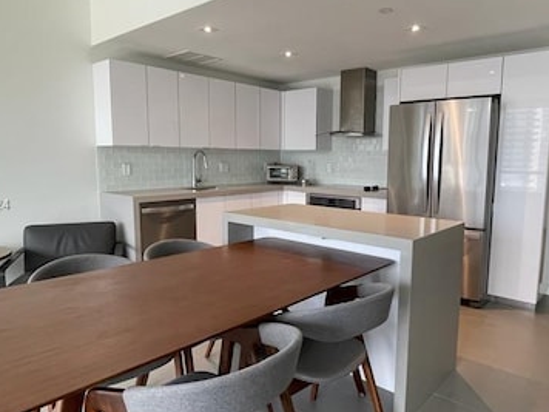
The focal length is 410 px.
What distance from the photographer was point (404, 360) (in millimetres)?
1927

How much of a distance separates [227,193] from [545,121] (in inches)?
120

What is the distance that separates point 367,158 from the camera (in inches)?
201

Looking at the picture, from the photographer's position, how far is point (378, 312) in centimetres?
155

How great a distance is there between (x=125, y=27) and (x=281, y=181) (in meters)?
2.82

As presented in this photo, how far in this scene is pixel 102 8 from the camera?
3.67 meters

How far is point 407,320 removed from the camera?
1.89 metres

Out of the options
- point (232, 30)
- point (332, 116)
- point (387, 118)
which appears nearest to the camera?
point (232, 30)

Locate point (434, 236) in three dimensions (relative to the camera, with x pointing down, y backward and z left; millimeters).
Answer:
(154, -1989, -798)

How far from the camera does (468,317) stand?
130 inches

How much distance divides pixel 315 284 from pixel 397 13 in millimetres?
2086

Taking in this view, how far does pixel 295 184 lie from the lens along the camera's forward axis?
556 centimetres

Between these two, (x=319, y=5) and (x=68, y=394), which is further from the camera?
(x=319, y=5)

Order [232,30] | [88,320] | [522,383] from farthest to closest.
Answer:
[232,30] → [522,383] → [88,320]

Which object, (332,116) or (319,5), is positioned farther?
(332,116)

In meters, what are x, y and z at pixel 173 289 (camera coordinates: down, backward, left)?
(0.32, -1.61, 0.38)

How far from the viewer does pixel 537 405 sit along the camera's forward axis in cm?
209

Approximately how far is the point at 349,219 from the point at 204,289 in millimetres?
1068

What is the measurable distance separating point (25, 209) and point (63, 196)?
12.8 inches

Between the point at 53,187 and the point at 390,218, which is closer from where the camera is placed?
the point at 390,218

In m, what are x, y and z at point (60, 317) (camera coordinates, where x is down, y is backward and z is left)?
(0.35, -1.35, 0.67)

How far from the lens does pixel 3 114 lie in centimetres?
349

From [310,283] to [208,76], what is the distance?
380 centimetres
